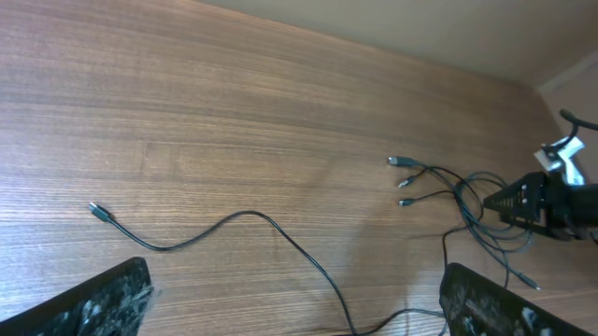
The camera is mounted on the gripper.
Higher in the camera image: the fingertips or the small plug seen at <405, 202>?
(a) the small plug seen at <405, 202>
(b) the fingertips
(a) the small plug seen at <405, 202>
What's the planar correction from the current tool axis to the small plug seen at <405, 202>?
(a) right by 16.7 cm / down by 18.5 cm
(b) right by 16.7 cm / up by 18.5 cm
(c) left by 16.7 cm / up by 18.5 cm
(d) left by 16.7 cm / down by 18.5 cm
(a) right by 16.7 cm / down by 18.5 cm
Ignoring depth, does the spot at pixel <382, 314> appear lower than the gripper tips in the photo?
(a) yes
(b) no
(a) yes
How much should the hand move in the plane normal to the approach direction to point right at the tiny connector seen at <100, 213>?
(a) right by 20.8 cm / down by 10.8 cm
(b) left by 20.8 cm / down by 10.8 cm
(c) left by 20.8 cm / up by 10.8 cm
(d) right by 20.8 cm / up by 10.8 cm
(b) left by 20.8 cm / down by 10.8 cm
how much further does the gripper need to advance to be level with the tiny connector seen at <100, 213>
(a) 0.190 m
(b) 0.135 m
(a) 0.190 m
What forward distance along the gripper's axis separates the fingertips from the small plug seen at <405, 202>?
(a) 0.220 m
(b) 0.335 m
(b) 0.335 m
